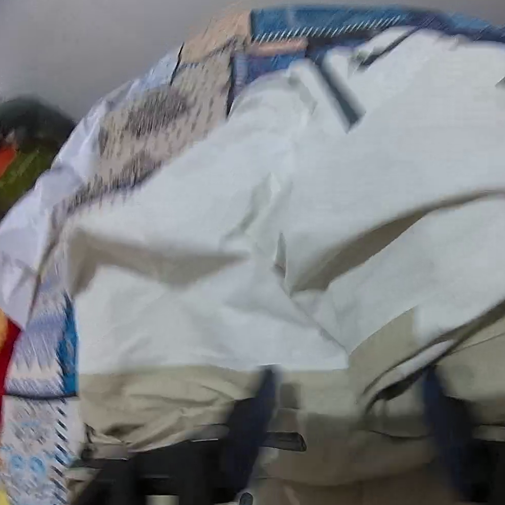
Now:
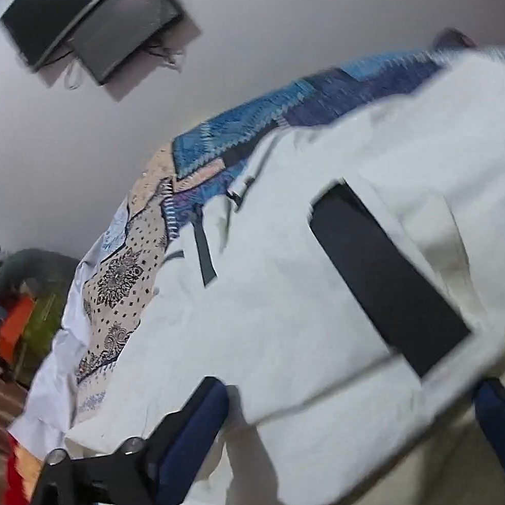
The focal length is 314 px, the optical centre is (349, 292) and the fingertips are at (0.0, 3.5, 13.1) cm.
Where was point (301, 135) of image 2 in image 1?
[445, 39]
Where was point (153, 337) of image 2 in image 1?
[237, 142]
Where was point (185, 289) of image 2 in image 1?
[299, 109]
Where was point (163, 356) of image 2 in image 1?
[261, 154]
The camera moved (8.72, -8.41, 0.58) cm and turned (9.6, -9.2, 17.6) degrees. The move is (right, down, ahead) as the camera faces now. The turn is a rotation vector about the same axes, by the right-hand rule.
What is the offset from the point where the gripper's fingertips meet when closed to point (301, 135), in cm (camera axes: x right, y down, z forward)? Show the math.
Match in image 1: (445, 39)
Lens distortion: large, but it has little effect on this depth
Without the rotation = (445, 39) rotated by (-9.6, 9.2, -17.6) degrees = (418, 85)
Disparity in x = 418 − 301 = 117 px
Pixels from centre = 418 − 349 = 69 px
Depth = (focal length × move right − pixels from centre × move ahead) ÷ disparity = (314 × 8.72 − 69 × 0.58) ÷ 117 = (2738.08 − 40.02) ÷ 117 = 2698.06 ÷ 117 = 23.1 cm
Right of the camera ≈ -3.9 cm
Down from the camera ≈ -12.8 cm
From the fingertips = (right, down, depth) − fingertips = (-3.9, -12.8, 23.1) − (0.0, 3.5, 13.1) = (-3.9, -16.3, 10.0) cm
Between the fingers? no
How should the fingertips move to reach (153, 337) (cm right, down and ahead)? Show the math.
Match in image 1: (237, 142)
Lens distortion: too large to triangulate
Estimated depth ≈ 21.2 cm
Right of the camera ≈ -15.5 cm
Down from the camera ≈ 3.6 cm
From the fingertips = (right, down, depth) − fingertips = (-15.5, 3.6, 21.2) − (0.0, 3.5, 13.1) = (-15.5, 0.1, 8.1) cm
Between the fingers? no
